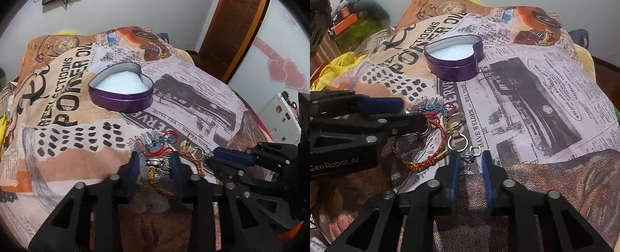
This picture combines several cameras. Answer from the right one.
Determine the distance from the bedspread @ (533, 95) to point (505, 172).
approx. 11.5 cm
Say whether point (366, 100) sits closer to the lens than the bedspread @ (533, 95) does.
yep
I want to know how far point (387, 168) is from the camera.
approx. 12.1 cm
